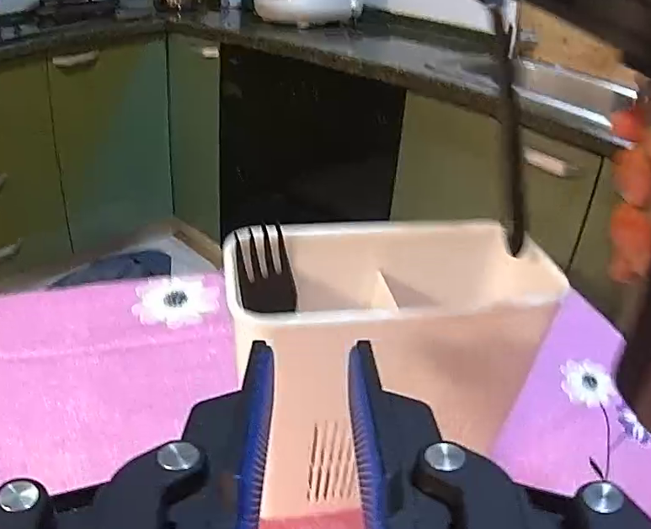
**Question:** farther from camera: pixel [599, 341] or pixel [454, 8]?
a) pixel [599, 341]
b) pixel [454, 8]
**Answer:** b

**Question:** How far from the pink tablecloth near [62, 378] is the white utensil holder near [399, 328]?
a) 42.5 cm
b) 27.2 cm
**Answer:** b

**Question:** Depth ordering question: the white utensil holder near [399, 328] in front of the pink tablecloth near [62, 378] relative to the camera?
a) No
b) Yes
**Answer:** b

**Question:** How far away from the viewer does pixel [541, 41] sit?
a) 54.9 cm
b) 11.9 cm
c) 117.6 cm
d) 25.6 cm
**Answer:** c

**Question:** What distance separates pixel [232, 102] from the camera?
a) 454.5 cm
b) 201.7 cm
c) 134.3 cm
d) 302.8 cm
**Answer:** c

